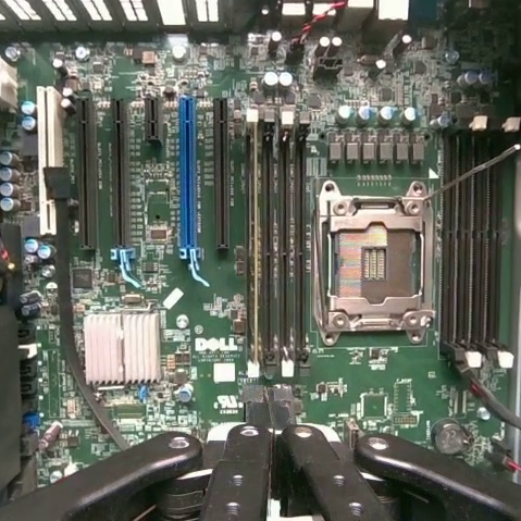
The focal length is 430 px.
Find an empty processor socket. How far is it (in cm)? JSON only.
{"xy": [371, 261], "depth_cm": 27.2}
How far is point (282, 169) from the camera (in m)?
0.268
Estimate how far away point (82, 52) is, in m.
0.260
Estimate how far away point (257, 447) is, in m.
0.100
